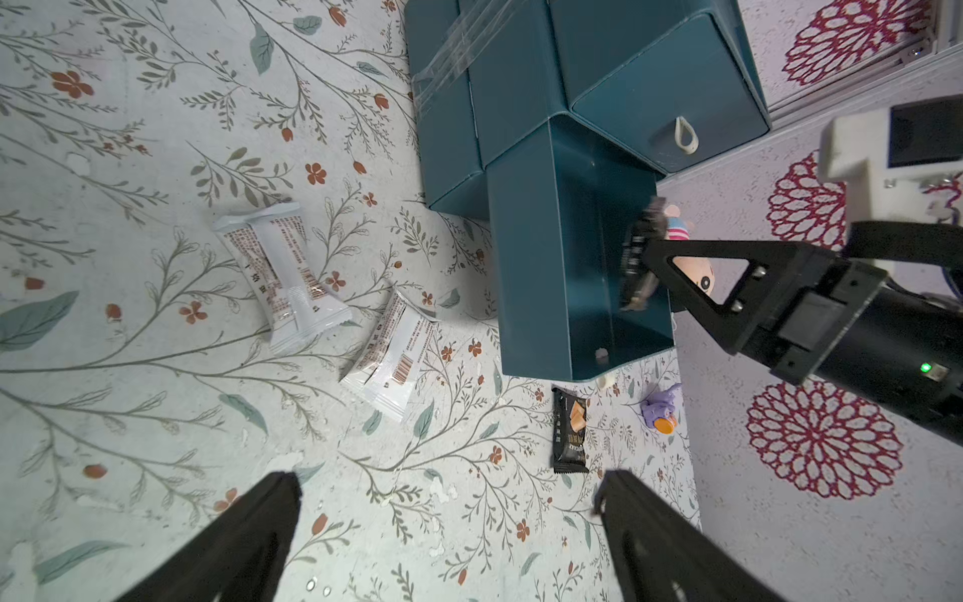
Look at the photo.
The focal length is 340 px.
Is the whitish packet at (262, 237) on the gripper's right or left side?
left
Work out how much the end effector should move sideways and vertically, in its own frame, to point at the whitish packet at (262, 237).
left by 12.0 centimetres, up by 2.5 centimetres
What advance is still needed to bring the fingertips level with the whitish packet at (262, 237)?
14.0 centimetres
